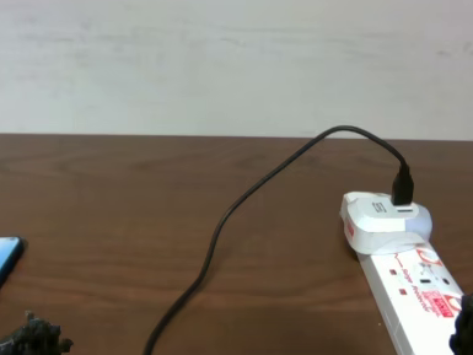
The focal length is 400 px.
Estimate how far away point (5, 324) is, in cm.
30.2
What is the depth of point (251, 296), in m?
0.330
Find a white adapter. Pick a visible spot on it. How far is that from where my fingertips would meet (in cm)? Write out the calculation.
Where the fingertips would meet: pixel (241, 347), depth ≈ 9.5 cm
White adapter: pixel (415, 290), depth ≈ 30.2 cm
Forward = object depth − fingertip depth = 30.2 − 9.5 = 20.7 cm
Right of the fingertips ≈ 13.2 cm
Down from the fingertips ≈ 3.3 cm
Straight-line distance = √(forward² + right² + down²) = √(20.7² + 13.2² + 3.3²) = 24.8 cm
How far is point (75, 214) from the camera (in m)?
0.429
